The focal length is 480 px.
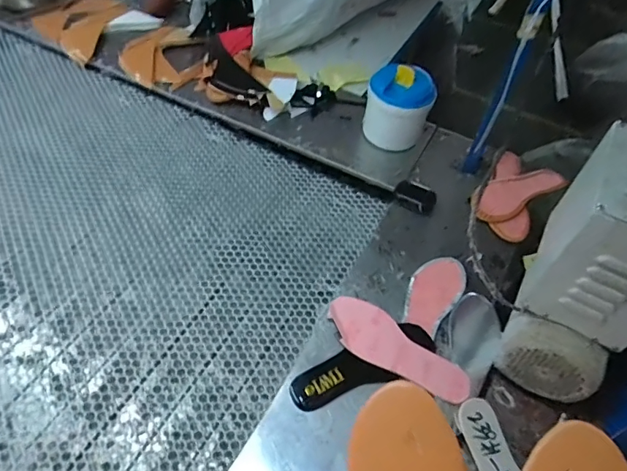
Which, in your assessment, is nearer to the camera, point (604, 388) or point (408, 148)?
point (604, 388)

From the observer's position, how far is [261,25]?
1104 mm

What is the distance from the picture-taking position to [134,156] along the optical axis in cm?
101.8

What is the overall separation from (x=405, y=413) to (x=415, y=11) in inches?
57.52

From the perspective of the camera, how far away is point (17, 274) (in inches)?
31.85

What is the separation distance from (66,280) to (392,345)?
55.3 centimetres

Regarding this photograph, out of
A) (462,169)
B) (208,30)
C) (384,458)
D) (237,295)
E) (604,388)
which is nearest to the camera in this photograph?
(384,458)

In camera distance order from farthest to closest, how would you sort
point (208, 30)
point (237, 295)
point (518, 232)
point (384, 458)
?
point (208, 30)
point (518, 232)
point (237, 295)
point (384, 458)

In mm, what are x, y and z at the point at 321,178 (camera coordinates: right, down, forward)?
(18, -123, 1028)

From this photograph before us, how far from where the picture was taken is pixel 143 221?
2.975ft

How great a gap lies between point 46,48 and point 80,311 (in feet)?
2.63

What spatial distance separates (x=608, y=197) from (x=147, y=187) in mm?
789

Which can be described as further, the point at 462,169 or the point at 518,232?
the point at 462,169

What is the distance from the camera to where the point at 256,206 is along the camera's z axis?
95.2 cm

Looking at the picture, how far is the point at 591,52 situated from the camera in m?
2.13

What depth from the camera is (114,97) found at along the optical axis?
1121 millimetres

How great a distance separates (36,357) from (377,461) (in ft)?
1.94

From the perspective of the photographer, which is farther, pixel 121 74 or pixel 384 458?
pixel 121 74

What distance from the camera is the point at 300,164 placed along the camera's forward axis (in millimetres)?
1047

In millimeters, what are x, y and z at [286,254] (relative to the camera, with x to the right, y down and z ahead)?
(-50, 35, 894)

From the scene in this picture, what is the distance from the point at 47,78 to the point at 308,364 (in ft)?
3.13

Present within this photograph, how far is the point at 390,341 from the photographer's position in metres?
0.76

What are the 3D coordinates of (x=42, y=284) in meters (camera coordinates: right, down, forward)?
(-0.452, 0.082, 0.801)
